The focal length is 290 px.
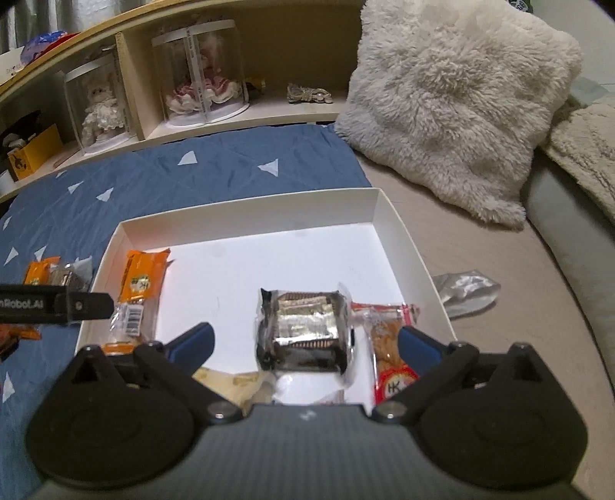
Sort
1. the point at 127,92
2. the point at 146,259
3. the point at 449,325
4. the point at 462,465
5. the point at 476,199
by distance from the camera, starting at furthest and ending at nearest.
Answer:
the point at 127,92
the point at 476,199
the point at 146,259
the point at 449,325
the point at 462,465

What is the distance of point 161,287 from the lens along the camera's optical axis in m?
0.283

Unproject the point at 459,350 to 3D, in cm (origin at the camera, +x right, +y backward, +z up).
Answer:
(4.9, -7.9, -2.9)

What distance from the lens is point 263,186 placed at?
0.381 m

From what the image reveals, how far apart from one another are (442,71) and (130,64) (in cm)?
53.9

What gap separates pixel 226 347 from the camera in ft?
0.795

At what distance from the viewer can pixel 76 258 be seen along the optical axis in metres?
0.306

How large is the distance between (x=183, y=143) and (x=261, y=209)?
28.6 centimetres

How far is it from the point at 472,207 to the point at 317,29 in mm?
610

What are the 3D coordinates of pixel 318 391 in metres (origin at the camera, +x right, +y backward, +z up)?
(0.009, -0.218, -0.107)

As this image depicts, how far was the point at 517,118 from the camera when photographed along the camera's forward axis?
269 mm

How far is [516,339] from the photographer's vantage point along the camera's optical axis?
0.254 m

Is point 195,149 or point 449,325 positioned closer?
point 449,325

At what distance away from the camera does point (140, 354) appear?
76mm

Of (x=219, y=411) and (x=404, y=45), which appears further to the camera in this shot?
(x=404, y=45)

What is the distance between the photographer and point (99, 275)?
241 mm

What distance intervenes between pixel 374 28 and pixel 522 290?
0.445m

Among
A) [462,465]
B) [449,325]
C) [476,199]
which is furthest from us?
[476,199]

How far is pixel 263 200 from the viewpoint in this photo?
30.7 cm

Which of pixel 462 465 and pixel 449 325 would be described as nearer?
pixel 462 465

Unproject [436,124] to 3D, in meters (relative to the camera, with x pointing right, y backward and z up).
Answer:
(0.173, -0.324, 0.184)

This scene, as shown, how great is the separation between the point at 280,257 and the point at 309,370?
0.132m

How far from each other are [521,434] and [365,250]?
0.932 feet
